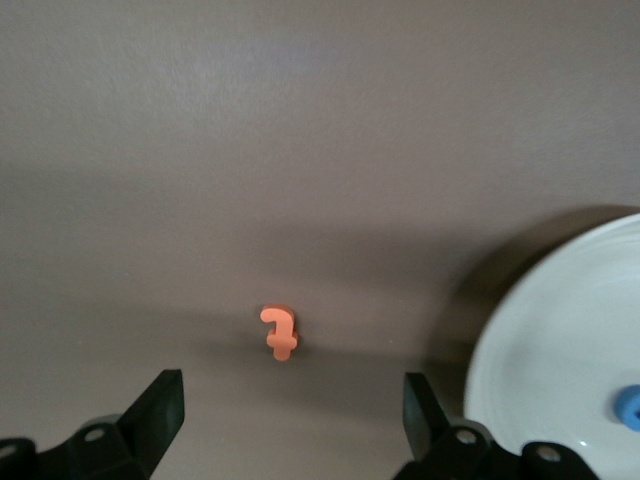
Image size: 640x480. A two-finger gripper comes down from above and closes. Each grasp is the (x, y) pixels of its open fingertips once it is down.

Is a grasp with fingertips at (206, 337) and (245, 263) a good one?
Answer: No

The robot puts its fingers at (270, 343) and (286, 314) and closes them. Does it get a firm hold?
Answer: No

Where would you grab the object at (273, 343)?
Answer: [[248, 336], [316, 323]]

